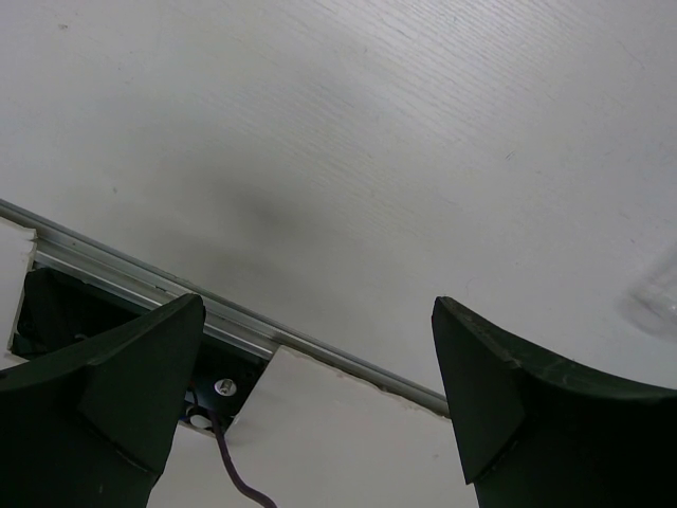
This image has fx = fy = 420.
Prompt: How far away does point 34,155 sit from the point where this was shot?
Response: It's 28.7 cm away.

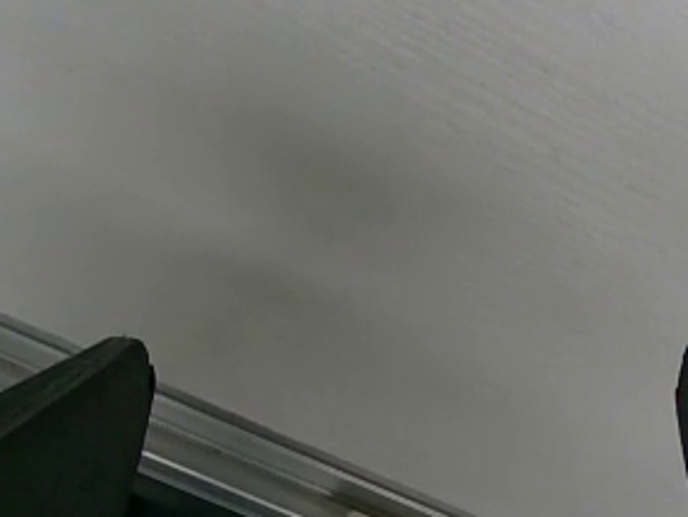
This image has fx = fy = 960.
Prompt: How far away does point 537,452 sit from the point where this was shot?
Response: It's 33.0 cm away.

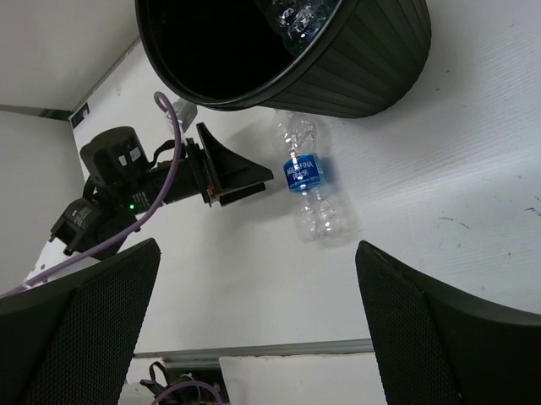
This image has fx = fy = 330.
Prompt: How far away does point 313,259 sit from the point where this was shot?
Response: It's 53.4 cm away.

